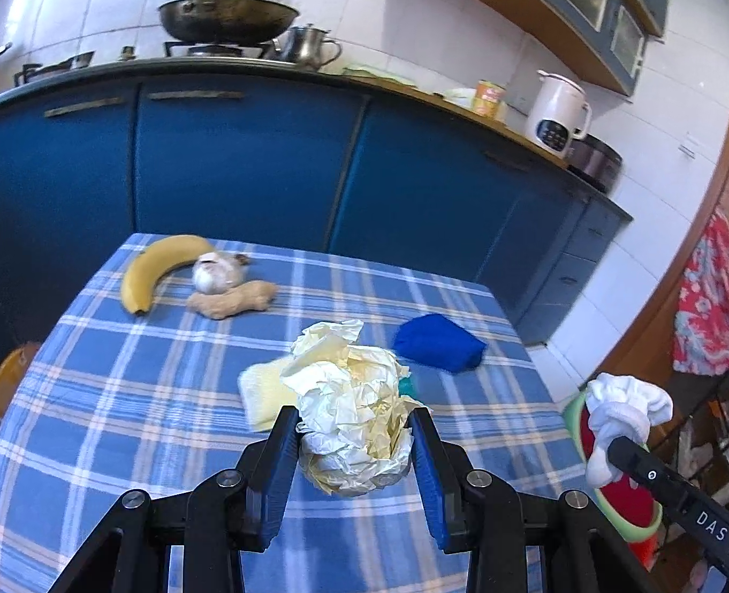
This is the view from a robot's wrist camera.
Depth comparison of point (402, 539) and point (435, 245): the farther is point (435, 245).
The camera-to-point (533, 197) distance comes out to 80.5 centimeters.
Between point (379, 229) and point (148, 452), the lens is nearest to point (148, 452).
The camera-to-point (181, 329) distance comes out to 27.6 centimeters.
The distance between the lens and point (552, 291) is 117.4 centimeters.
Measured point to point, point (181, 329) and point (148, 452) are 12.9 centimeters apart.
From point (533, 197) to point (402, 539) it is 88.6 centimeters.
